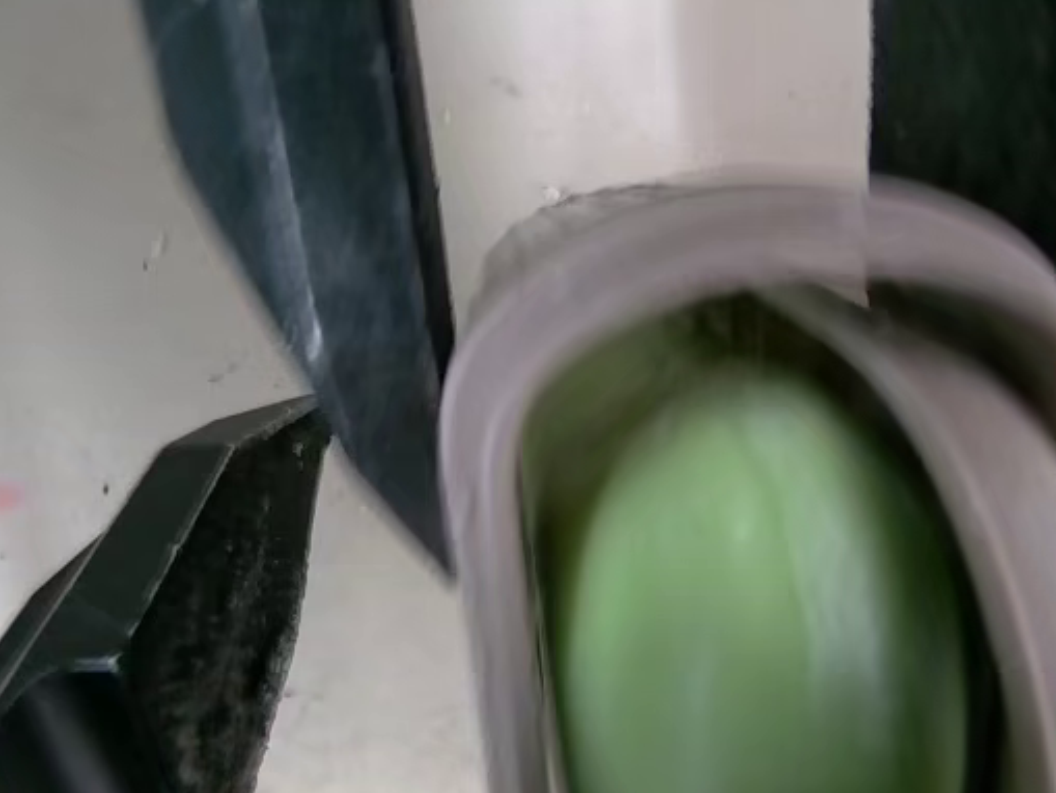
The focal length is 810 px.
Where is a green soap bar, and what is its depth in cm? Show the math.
Location: (760, 652)
Edges: (548, 621), (959, 621)
Apparent size = 959 - 548 = 411 px
Physical size ≈ 2.8 cm
Depth = focal length × physical size / apparent size = 810 × 2.8 / 411 = 5.5 cm
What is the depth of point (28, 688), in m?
0.055
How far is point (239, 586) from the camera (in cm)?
7.1
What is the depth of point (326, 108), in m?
0.052
